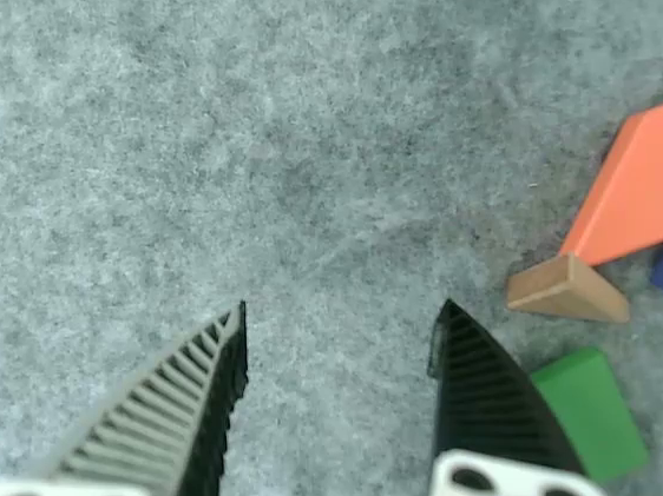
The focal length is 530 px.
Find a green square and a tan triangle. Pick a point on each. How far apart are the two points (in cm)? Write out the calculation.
Green square: pixel (589, 408), depth: about 14.1 cm
Tan triangle: pixel (565, 290), depth: about 12.8 cm
Offset across the image: about 3.5 cm
Depth offset = 14.1 - 12.8 = 1.3 cm
Straight-line distance = sqrt(offset across the image^2 + depth offset^2) = sqrt(3.5^2 + 1.3^2) = 3.7 cm
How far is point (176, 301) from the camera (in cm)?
14.9
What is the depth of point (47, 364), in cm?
15.1
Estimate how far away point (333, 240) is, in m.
0.148
